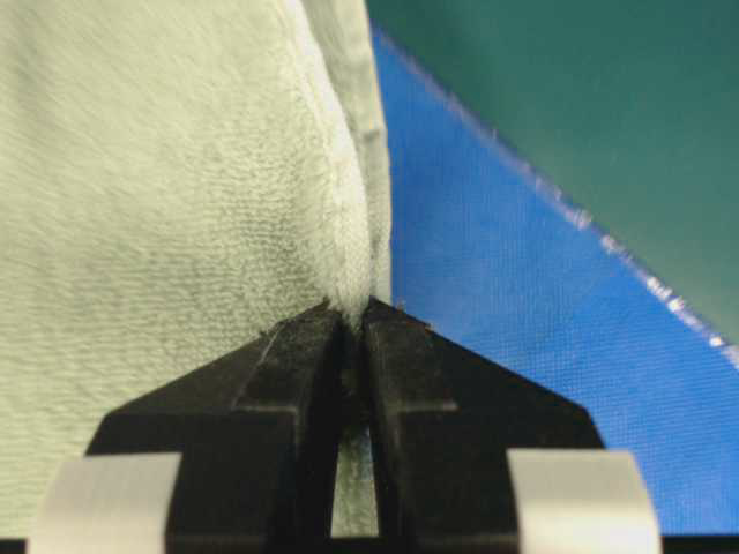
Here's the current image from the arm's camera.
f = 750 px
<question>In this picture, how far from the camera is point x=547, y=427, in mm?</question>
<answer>Around 83mm.</answer>
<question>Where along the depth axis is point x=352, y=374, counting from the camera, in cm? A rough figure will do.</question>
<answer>14cm or so.</answer>
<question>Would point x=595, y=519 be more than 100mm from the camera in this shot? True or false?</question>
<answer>False.</answer>
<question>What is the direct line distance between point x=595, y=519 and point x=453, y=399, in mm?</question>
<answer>Just about 23mm.</answer>
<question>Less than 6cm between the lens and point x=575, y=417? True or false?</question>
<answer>False.</answer>
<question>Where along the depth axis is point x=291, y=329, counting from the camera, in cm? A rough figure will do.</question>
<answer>The camera is 13cm from point x=291, y=329.</answer>
